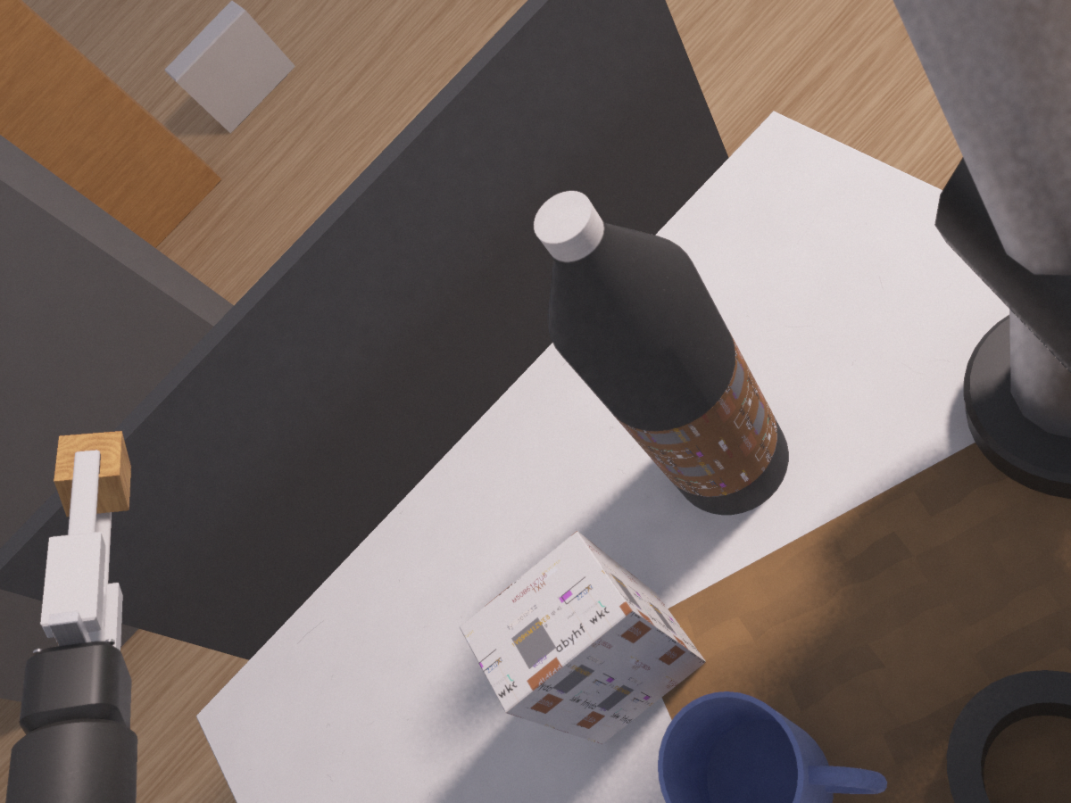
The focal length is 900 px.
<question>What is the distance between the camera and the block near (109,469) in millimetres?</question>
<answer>508</answer>
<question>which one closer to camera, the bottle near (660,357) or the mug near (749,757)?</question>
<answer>bottle</answer>
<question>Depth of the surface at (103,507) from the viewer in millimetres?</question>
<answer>523</answer>
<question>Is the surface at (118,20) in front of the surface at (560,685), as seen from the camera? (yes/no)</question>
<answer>No.</answer>
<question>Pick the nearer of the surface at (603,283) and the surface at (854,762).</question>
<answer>surface at (603,283)</answer>
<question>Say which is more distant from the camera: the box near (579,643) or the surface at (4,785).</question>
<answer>surface at (4,785)</answer>
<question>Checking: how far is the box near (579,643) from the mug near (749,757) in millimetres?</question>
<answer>163</answer>
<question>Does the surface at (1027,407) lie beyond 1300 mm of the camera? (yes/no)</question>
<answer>No.</answer>
